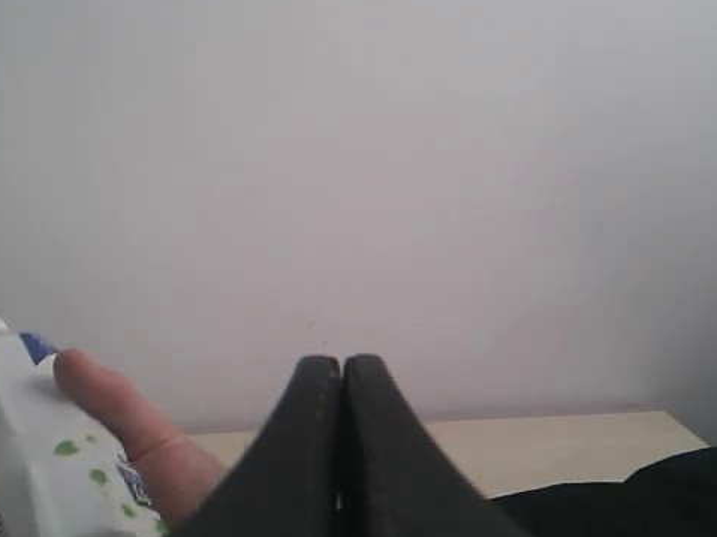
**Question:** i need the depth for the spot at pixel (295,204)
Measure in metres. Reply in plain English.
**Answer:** Seen from the camera, the spot at pixel (295,204) lies at a depth of 0.64 m.

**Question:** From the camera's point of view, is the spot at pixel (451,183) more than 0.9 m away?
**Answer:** No

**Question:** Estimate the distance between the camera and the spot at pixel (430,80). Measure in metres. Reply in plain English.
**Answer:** The distance between the lens and the spot at pixel (430,80) is 0.62 m.

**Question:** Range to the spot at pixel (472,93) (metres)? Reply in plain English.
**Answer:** Seen from the camera, the spot at pixel (472,93) lies at a depth of 0.63 m.

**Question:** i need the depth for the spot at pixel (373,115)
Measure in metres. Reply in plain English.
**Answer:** Measured from the camera, the spot at pixel (373,115) is 0.62 m away.

